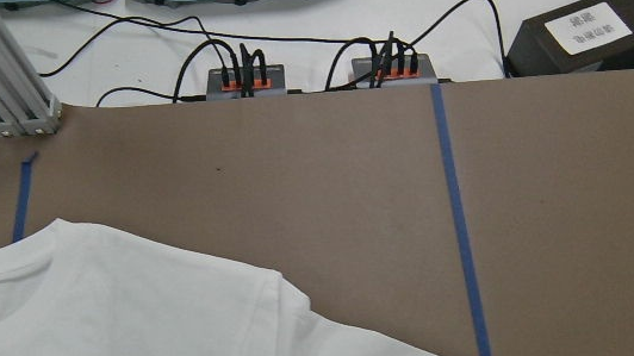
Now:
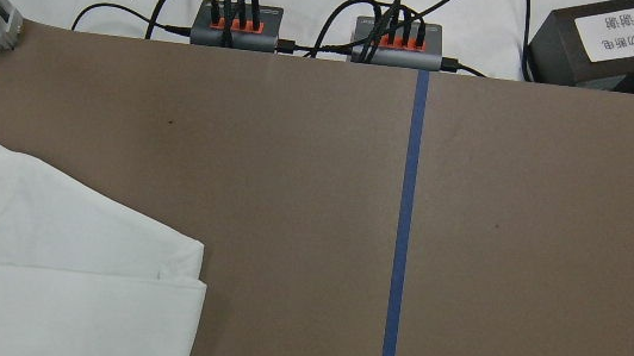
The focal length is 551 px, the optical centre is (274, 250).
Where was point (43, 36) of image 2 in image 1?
[82, 116]
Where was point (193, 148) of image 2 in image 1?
[246, 187]
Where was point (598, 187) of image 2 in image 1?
[616, 150]
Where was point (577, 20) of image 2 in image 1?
[547, 24]
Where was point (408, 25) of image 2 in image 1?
[401, 56]
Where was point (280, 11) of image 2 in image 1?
[281, 67]
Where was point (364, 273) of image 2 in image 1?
[435, 266]
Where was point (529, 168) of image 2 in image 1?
[552, 146]
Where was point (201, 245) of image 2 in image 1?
[279, 274]
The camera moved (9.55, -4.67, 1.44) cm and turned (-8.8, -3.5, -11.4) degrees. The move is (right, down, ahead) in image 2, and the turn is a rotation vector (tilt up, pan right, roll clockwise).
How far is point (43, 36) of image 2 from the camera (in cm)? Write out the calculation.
Same point in image 1: (82, 116)
Lens distortion: small
With the camera's turn undone = (82, 116) rotated by (8.8, 3.5, 11.4) degrees = (149, -8)
Shift in x = 149 - 43 = 106 px
Pixels from centre = 149 - 274 = -125 px
Depth = (focal length * move right - pixels from centre * move ahead) / shift = (551 * 9.55 - (-125) * 1.44) / 106 = (5262.05 - (-180)) / 106 = 5442.05 / 106 = 51.3 cm
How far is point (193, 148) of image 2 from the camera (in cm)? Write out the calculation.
Same point in image 1: (246, 187)
Lens distortion: small
With the camera's turn undone = (246, 187) rotated by (8.8, 3.5, 11.4) degrees = (301, 99)
Shift in x = 301 - 193 = 108 px
Pixels from centre = 301 - 274 = 27 px
Depth = (focal length * move right - pixels from centre * move ahead) / shift = (551 * 9.55 - 27 * 1.44) / 108 = (5262.05 - 38.88) / 108 = 5223.17 / 108 = 48.4 cm
